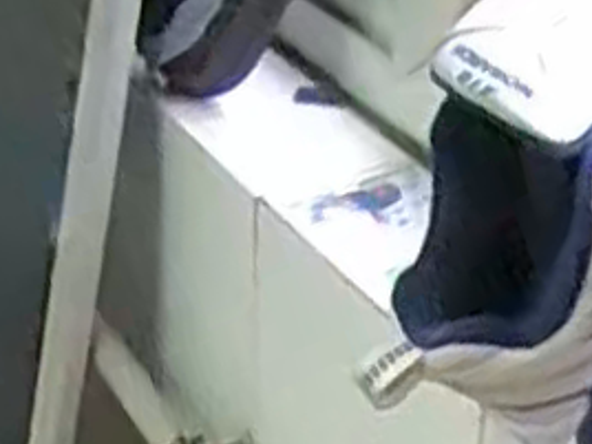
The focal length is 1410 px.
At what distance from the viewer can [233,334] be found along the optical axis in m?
0.80

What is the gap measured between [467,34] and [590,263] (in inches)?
3.40

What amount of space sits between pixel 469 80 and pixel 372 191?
271 millimetres

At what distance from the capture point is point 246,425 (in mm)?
829

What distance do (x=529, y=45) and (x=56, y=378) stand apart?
49.5 centimetres

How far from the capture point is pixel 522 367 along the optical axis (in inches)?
19.12

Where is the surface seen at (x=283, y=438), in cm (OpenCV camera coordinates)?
(-0.6, 12.4, 81.9)

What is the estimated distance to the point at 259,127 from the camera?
0.81 m

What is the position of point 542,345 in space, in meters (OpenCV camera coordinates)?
(0.084, 0.042, 0.479)

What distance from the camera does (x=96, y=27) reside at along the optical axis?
0.77m

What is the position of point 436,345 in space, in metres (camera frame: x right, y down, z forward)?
(0.049, 0.043, 0.493)

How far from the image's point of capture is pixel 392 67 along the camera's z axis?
799mm

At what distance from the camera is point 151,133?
82.0 centimetres

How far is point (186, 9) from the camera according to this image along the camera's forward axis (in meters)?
0.77

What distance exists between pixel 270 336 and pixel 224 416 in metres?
0.07

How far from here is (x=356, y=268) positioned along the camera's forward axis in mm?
720
